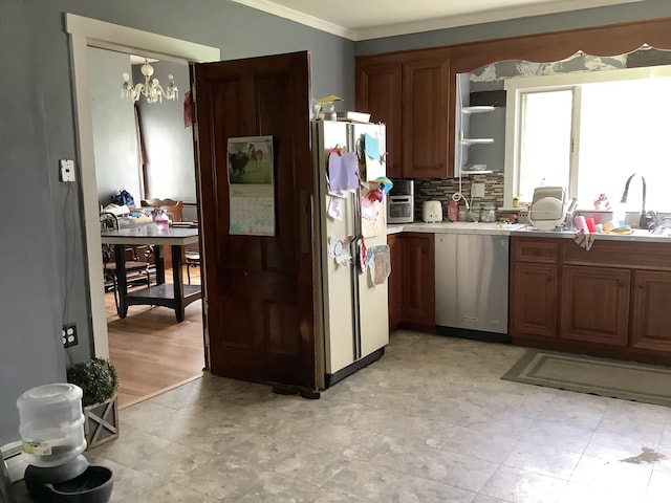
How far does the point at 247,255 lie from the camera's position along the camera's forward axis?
367 cm

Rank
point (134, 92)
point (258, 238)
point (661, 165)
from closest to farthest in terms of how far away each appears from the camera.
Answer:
point (258, 238) → point (661, 165) → point (134, 92)

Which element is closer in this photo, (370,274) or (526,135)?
(370,274)

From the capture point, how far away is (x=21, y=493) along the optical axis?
255 centimetres

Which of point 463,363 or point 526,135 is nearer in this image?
point 463,363

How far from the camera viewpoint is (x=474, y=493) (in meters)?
2.47

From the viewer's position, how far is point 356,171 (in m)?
3.66

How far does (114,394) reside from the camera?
3043 millimetres

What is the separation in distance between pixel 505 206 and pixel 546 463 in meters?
2.66

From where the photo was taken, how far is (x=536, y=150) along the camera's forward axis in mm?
4852

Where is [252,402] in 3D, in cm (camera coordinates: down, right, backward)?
(88, -48, -348)

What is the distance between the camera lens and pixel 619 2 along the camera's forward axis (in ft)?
13.4

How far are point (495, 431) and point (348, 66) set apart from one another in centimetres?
329

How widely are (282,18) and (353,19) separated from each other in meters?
0.63

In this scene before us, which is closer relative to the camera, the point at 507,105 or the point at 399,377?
the point at 399,377

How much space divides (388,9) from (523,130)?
4.81ft

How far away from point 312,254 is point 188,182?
17.8ft

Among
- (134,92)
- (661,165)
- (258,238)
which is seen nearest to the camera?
(258,238)

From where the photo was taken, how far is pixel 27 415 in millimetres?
2621

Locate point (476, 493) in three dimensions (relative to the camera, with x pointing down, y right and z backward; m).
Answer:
(1.00, 0.58, -2.47)

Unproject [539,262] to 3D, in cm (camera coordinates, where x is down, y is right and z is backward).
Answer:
(8, 146, -429)

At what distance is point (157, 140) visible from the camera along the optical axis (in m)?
8.67

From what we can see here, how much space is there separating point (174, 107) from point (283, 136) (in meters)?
5.54
